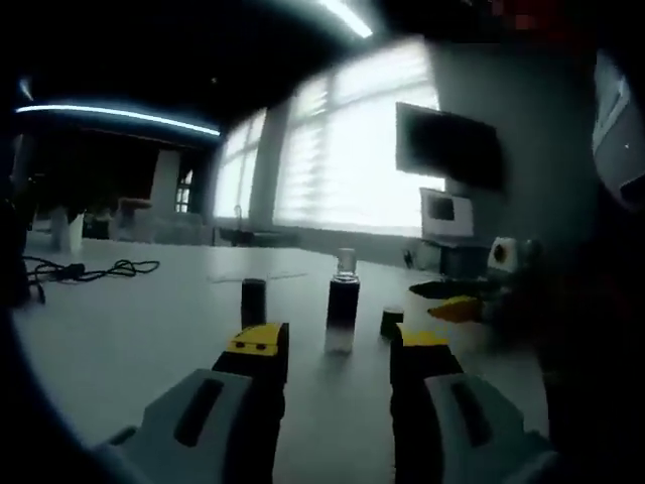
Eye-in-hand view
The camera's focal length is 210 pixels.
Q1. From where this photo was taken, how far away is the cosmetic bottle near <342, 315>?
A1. 20.7 cm

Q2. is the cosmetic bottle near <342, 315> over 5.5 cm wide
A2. no

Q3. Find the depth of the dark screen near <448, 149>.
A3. 86.6 cm

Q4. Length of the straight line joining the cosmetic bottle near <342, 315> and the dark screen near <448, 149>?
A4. 100.5 cm

